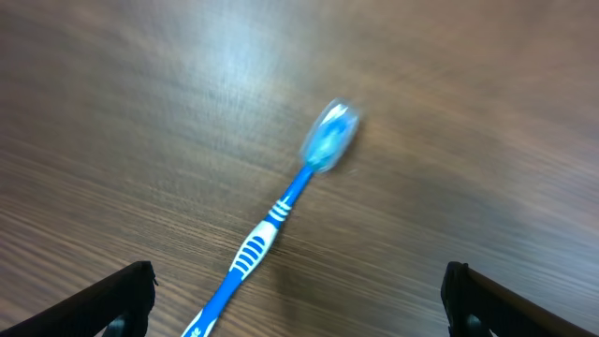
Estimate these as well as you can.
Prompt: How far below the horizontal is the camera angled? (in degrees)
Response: approx. 80°

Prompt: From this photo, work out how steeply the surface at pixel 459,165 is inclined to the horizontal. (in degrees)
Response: approx. 0°

